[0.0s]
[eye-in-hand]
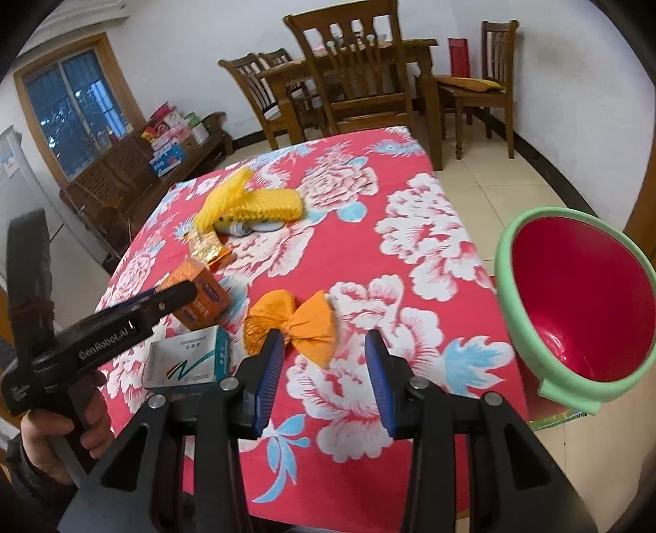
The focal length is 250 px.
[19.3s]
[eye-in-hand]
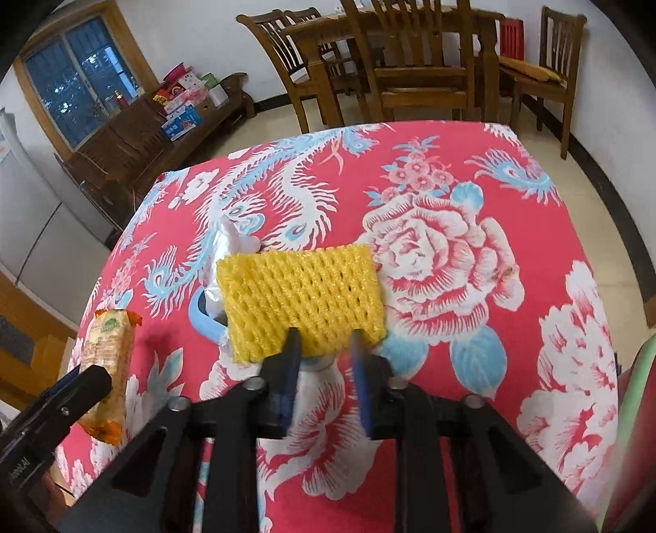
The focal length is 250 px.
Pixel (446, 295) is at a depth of five inches.
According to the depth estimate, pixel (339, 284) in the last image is five inches from the camera.
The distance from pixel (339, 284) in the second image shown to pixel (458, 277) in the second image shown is three inches.
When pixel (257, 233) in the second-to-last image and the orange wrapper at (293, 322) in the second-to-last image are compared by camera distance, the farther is pixel (257, 233) in the second-to-last image.
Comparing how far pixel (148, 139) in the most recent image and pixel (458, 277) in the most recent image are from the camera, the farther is pixel (148, 139) in the most recent image.
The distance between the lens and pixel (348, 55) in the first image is twenty-seven inches.
